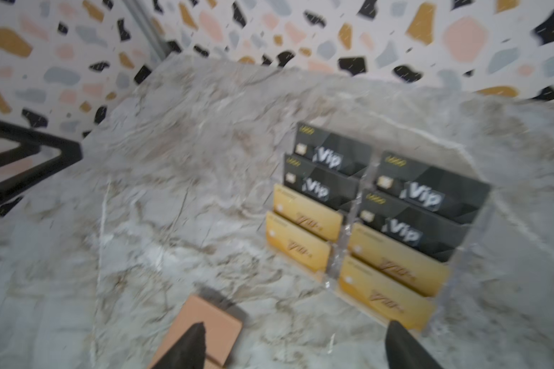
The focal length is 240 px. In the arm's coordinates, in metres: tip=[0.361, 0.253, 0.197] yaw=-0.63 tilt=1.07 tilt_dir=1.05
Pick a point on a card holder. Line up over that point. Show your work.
Card holder: at (214, 327)
Spot straight below the gripper: (332, 359)
Error right in the image: about -0.126 m
Error up in the image: about 0.027 m
Image right, in the arm's axes = (cos(yaw), sin(yaw)) = (cos(-0.63), sin(-0.63)) = (0.808, -0.589)
Image up, in the arm's axes = (-sin(yaw), cos(yaw)) = (0.589, 0.808)
Move = error right * image right + error up * image up = -0.126 * (0.808, -0.589) + 0.027 * (0.589, 0.808) = (-0.086, 0.096) m
Target = tip + move = (0.361, 0.253) + (-0.086, 0.096) = (0.275, 0.349) m
Distance to move = sqrt((-0.086)^2 + 0.096^2) = 0.129 m
Lined up to begin with (within 0.02 m)? 0.129 >= 0.02, so no
